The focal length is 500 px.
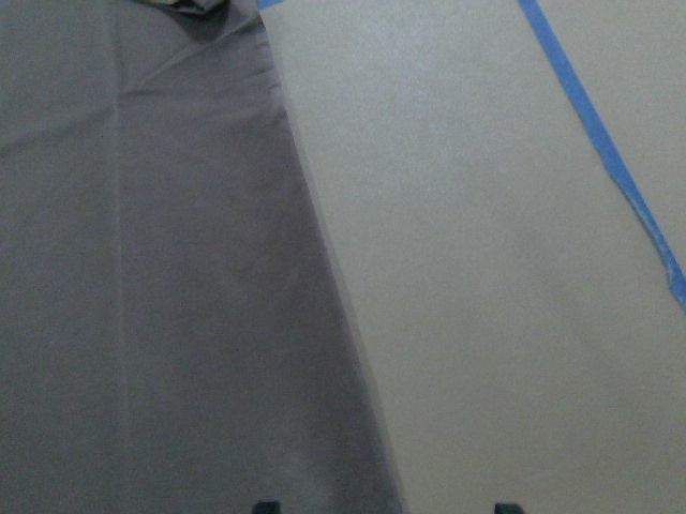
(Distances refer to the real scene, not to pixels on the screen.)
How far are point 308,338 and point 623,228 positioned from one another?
16.9 centimetres

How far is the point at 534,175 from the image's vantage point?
0.265 metres

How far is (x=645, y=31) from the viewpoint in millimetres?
277

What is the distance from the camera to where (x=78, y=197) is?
1.009ft

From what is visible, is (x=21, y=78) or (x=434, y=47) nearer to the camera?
(x=434, y=47)

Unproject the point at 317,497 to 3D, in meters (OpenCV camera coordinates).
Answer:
(-0.013, 0.116, 0.237)

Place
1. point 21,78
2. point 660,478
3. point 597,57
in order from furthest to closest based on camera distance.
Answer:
point 21,78, point 597,57, point 660,478

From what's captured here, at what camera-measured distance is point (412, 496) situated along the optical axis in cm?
23.1

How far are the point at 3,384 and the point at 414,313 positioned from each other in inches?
9.24

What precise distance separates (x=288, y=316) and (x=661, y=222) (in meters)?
0.195

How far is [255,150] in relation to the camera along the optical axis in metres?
0.296

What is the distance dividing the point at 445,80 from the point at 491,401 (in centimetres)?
18.0

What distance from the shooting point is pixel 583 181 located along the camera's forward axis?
259 millimetres

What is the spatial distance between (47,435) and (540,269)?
0.276 m

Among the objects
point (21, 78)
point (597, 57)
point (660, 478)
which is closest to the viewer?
point (660, 478)

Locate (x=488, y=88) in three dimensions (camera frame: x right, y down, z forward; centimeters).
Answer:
(8.2, -9.6, 28.3)

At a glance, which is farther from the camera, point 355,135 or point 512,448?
point 355,135

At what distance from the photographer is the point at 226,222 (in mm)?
286

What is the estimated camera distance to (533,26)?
0.951 ft

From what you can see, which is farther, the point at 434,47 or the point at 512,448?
the point at 434,47

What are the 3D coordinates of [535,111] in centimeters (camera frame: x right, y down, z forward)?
(10.6, -8.0, 27.4)

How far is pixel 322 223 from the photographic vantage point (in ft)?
0.911

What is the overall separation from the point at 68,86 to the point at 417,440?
1.041 ft
